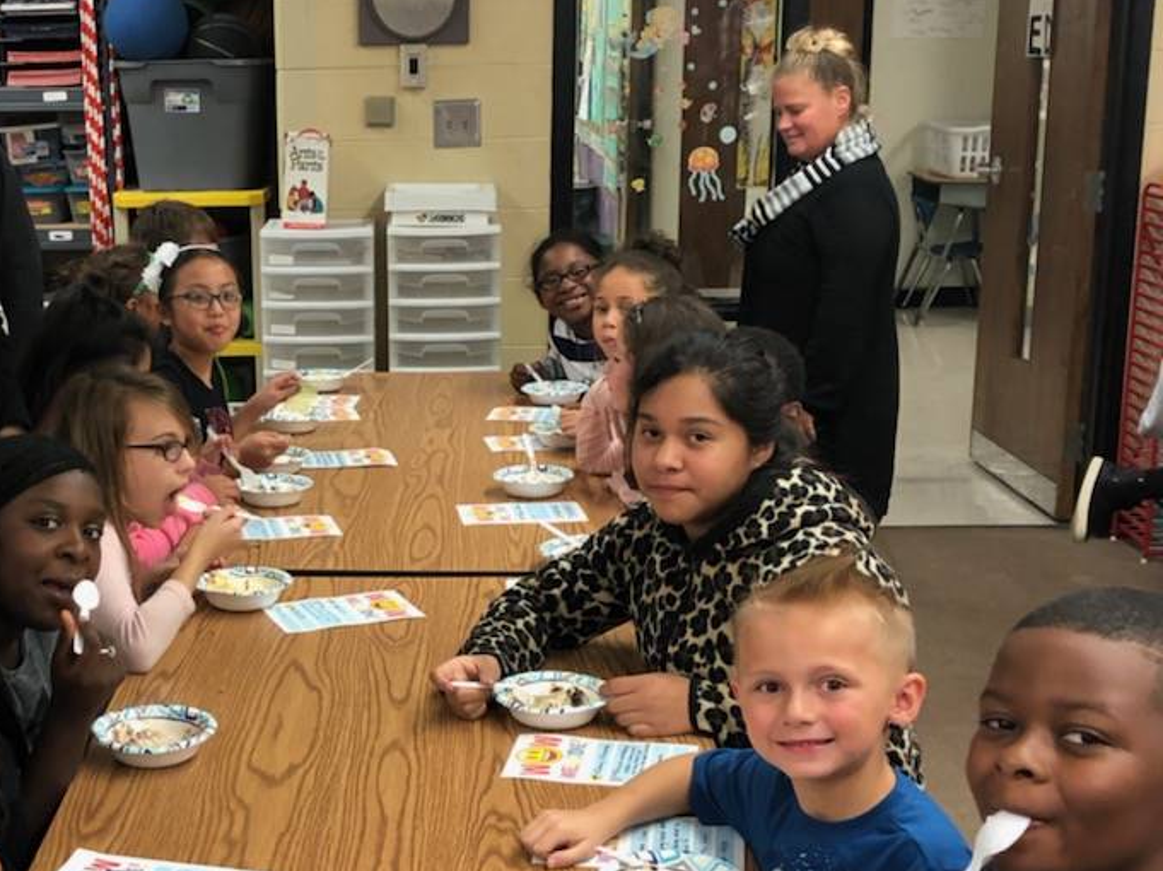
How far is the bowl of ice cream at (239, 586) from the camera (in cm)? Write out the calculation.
Opposite edges: (198, 583), (290, 588)
True size ≈ 14.4 cm
Apparent size = √((290 - 198)² + (588 - 583)²) = 92 px
Focal length ≈ 1790 px
Depth = focal length × true size / apparent size = 1790 × 14.4 / 92 = 280.2 cm
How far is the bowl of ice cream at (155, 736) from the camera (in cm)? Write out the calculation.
Opposite edges: (92, 731), (216, 731)
True size ≈ 14.7 cm
Apparent size = 216 - 92 = 124 px
Depth = focal length × true size / apparent size = 1790 × 14.7 / 124 = 212.2 cm
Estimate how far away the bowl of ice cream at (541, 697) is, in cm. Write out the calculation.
Opposite edges: (493, 698), (603, 698)
True size ≈ 13.4 cm
Apparent size = 603 - 493 = 110 px
Depth = focal length × true size / apparent size = 1790 × 13.4 / 110 = 218.1 cm
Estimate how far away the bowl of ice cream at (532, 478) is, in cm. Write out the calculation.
Opposite edges: (493, 479), (573, 477)
True size ≈ 15.7 cm
Apparent size = √((573 - 493)² + (479 - 477)²) = 80 px
Depth = focal length × true size / apparent size = 1790 × 15.7 / 80 = 351.3 cm
